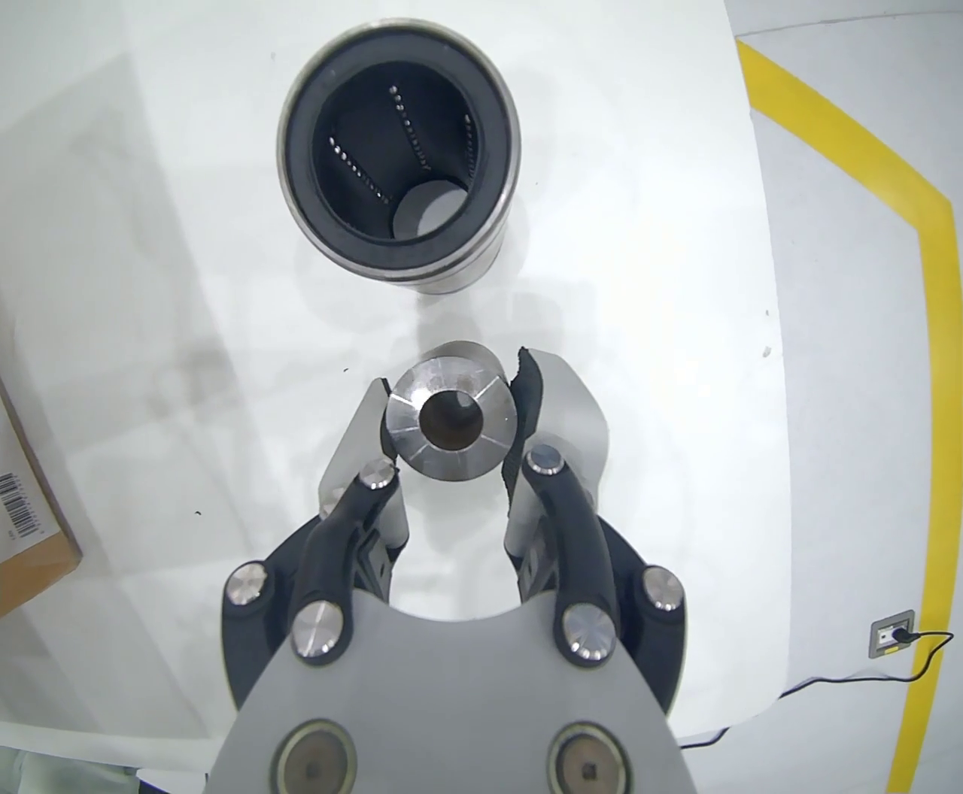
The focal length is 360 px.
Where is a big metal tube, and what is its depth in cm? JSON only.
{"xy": [399, 151], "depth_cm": 10.6}
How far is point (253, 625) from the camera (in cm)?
6.4
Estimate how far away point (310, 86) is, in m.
0.071
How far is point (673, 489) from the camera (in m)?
0.154
